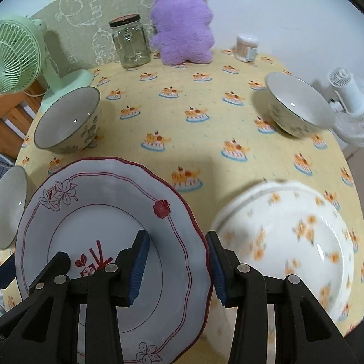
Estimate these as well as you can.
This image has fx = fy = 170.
What depth does the camera see the point at (249,278) at? I need it in inches. Leave out the unit.
2.6

Does the point at (210,218) fall at a range of less than 17 in from the camera? Return a boolean.
True

please estimate depth for the table at (205,92)
I need it in inches. Leave out the unit.
11.3

Depth to the flowered plate at (289,240), please. I need it in inches. Leave out the unit.
6.2

What depth would a depth sensor at the camera report for the point at (188,56)? I need it in inches. Leave out the unit.
12.4

